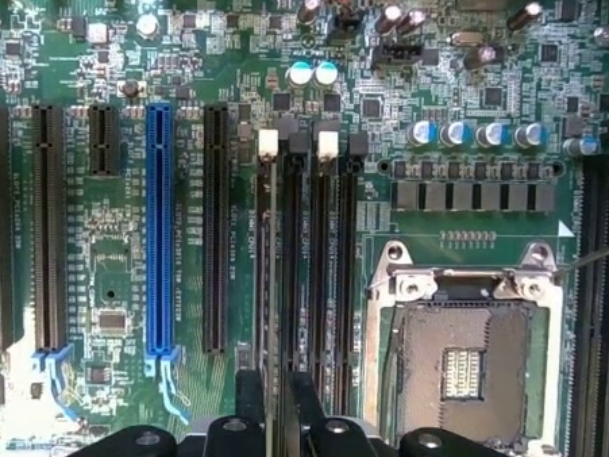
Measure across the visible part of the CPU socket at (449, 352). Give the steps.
True size ≈ 7.8 cm
Opposite edges: (362, 349), (560, 356)
Apparent size = √((560 - 362)² + (356 - 349)²) = 198 px
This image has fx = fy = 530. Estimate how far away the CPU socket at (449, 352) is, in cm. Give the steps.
Distance from the camera = focal length · true size / apparent size = 530 · 7.8 / 198 = 20.9 cm
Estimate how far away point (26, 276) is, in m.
0.200
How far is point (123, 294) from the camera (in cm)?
20.2
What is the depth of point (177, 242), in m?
0.201
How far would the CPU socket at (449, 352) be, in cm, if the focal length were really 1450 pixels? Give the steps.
Distance from the camera = focal length · true size / apparent size = 1450 · 7.8 / 198 = 57.1 cm
